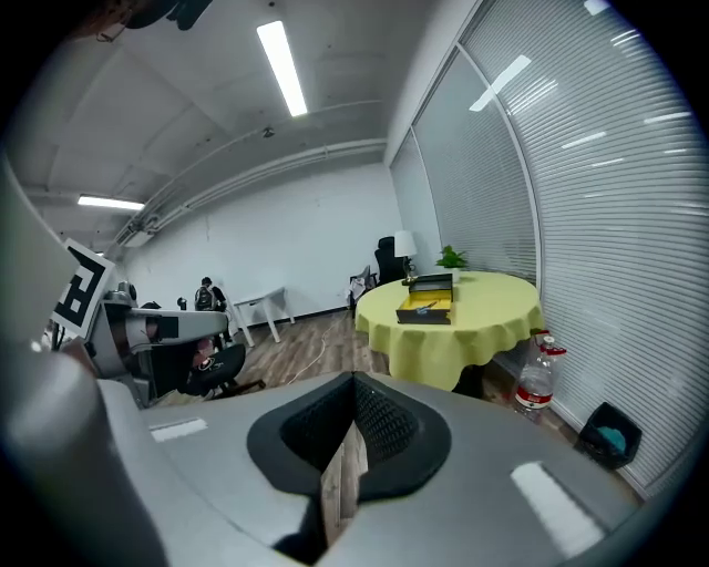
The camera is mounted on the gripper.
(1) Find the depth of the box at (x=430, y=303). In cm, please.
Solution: It's about 69.6 cm away.
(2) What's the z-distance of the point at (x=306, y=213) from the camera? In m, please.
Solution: 2.860 m, roughly.
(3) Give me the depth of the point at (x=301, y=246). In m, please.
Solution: That's 2.959 m.
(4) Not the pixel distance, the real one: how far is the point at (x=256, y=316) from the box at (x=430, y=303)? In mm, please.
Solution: Around 3389 mm.
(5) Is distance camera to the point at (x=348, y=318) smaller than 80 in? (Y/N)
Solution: N
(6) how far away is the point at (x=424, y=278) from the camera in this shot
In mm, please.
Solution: It's 905 mm away.
